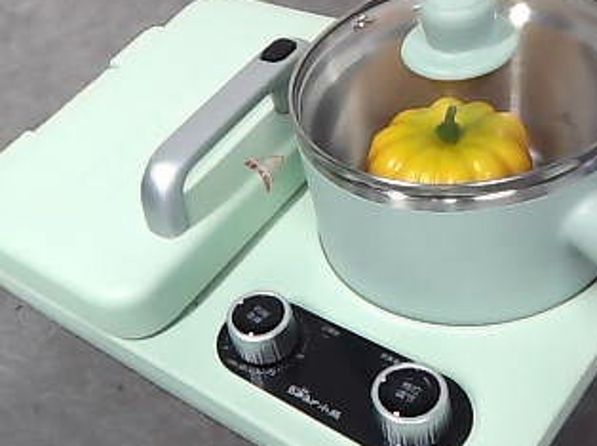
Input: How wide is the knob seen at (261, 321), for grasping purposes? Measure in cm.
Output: 3.2 centimetres.
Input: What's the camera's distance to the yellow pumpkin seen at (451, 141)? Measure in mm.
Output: 421 millimetres.
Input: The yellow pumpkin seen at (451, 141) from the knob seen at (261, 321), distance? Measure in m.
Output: 0.129 metres.
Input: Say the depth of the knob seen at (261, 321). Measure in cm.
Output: 41.7 centimetres.
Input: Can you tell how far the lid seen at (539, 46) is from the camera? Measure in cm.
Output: 40.6 centimetres.
